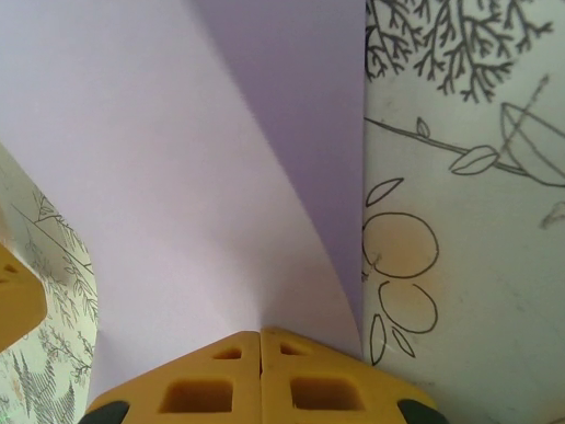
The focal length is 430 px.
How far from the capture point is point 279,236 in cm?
8.1

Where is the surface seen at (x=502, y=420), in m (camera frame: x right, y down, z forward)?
(0.032, 0.030, 0.065)

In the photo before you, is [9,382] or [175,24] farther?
[9,382]

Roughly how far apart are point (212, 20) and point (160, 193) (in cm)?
4.3

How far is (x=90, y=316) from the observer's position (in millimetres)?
156

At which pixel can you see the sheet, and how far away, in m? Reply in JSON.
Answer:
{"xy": [162, 129], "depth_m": 0.094}

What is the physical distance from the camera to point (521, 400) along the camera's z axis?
6.3 cm

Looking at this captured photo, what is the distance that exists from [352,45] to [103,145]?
0.08 metres

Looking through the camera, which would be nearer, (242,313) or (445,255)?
(445,255)

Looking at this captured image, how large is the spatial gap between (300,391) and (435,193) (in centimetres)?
4.0

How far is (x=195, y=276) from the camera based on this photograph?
0.10 meters

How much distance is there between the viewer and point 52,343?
19.4 centimetres

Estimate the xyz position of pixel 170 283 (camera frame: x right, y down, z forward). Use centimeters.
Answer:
(-2.9, 1.8, 11.1)

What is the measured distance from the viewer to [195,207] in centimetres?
9.5

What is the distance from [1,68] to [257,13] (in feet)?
0.39

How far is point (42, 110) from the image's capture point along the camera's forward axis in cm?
13.1

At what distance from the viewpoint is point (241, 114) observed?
78 millimetres

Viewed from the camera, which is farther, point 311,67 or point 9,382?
point 9,382
